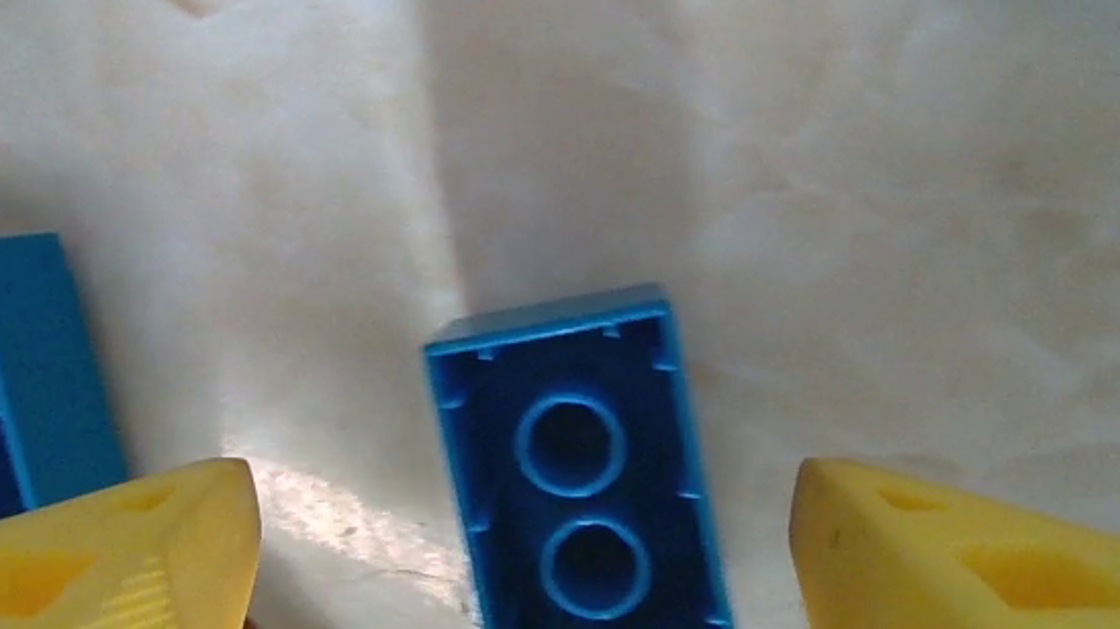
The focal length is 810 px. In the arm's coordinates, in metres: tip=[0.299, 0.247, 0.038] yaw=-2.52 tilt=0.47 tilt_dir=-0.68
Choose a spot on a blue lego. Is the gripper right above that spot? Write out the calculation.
Blue lego: pixel (558, 397)
Going straight down, the gripper lands at: (538, 467)
Gap right in the picture ≈ 0.003 m
Gap up in the picture ≈ 0.010 m
Picture right, in the arm's axes = (cos(yaw), sin(yaw)) = (cos(-2.52), sin(-2.52)) = (-0.813, -0.582)
Picture up, in the arm's axes = (-sin(yaw), cos(yaw)) = (0.582, -0.813)
Move = gap right * picture right + gap up * picture up = 0.003 * (-0.813, -0.582) + 0.010 * (0.582, -0.813) = (0.003, -0.010) m
Goal = tip + move = (0.299, 0.247) + (0.003, -0.010) = (0.302, 0.237) m
Length of the move = sqrt(0.003^2 + (-0.010)^2) = 0.010 m
Lined up (within 0.02 m)? 0.010 < 0.02, so yes
